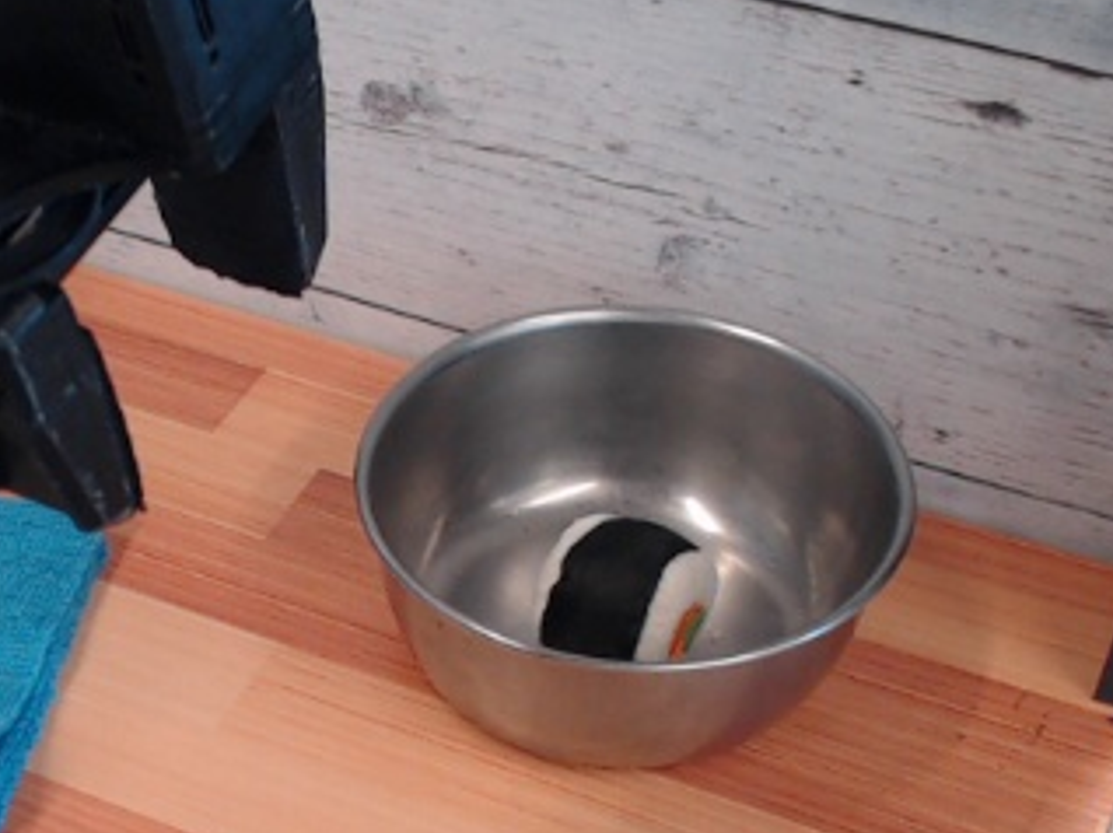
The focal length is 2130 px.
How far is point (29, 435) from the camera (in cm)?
28.9
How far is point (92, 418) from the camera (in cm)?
29.6
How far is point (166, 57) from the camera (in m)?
0.253
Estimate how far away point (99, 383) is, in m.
0.294
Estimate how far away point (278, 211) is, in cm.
33.0
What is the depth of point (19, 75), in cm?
27.0
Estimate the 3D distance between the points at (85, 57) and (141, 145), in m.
0.013
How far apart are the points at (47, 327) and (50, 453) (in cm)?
2.0
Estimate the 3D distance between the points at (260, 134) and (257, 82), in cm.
5.1
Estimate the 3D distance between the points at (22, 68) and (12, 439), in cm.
6.1
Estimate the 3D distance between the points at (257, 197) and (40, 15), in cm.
7.6
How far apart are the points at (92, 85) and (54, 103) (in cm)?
0.9
